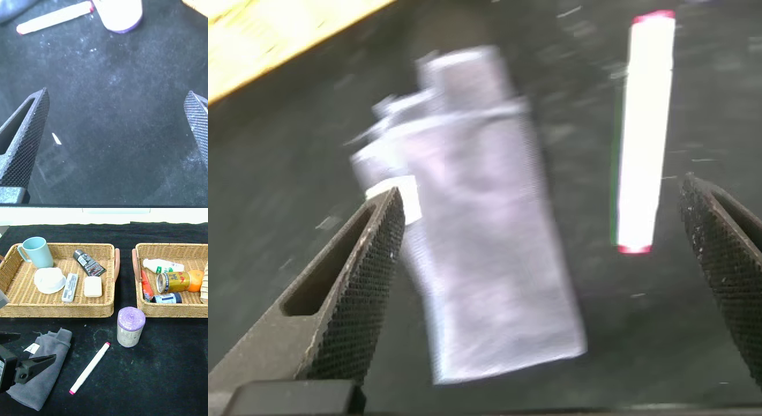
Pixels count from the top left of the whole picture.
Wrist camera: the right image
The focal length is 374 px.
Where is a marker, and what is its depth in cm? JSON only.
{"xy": [646, 127], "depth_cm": 24.3}
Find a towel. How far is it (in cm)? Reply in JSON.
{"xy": [484, 265], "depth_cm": 21.6}
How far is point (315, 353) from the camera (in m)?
0.07
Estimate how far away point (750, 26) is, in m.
0.25
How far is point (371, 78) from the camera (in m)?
0.23
